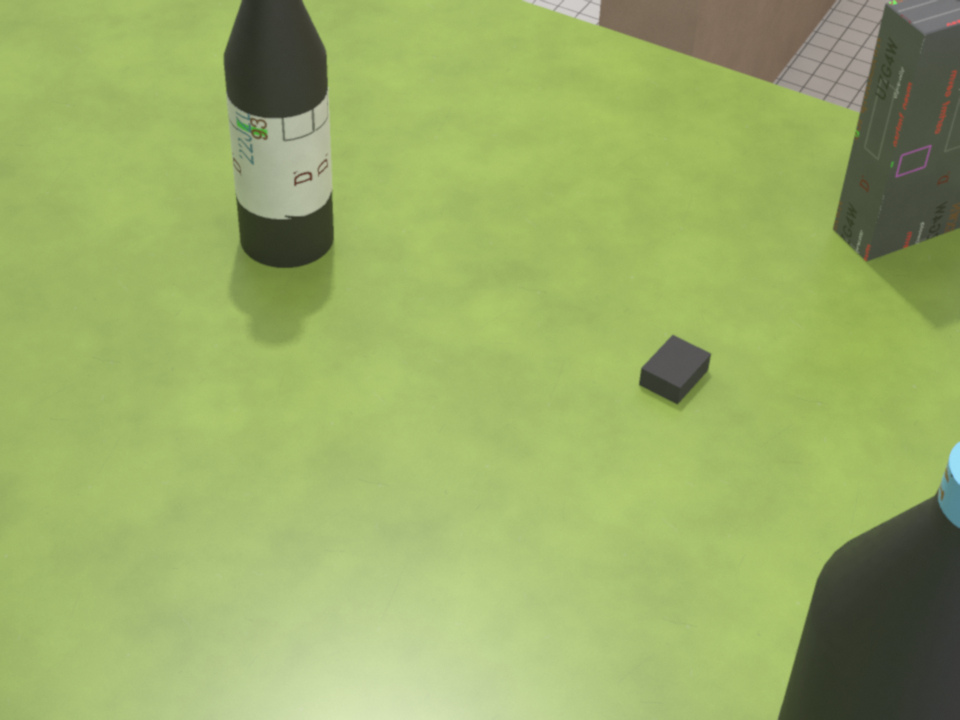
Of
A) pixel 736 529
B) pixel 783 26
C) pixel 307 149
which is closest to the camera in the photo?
pixel 736 529

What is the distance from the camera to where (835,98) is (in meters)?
2.246

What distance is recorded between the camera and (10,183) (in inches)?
42.96

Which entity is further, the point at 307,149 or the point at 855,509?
the point at 307,149

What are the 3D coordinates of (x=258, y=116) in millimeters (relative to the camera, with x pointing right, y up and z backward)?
(-128, 141, -960)

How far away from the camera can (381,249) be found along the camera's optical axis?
41.55 inches

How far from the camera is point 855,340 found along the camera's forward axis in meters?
1.009

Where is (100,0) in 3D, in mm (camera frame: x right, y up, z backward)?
(-286, 271, -1250)

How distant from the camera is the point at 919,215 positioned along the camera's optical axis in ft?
3.461

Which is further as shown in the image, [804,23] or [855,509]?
[804,23]

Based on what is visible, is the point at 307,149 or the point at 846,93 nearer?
the point at 307,149

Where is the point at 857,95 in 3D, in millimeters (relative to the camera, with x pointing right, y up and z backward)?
(513, 359, -2253)

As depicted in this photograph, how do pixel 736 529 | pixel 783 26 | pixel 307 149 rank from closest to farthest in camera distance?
pixel 736 529
pixel 307 149
pixel 783 26

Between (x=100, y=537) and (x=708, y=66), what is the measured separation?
22.97 inches

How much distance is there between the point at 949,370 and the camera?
99.2 centimetres

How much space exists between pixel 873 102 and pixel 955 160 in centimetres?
7.4

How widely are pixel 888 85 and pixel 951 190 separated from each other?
0.106 metres

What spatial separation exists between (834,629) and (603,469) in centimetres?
37.4

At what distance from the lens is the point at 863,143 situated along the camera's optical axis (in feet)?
3.358

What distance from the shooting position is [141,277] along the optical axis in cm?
102.9

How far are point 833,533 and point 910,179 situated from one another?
25.2cm

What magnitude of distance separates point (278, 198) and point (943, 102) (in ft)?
1.320

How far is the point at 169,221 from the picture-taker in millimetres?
1069
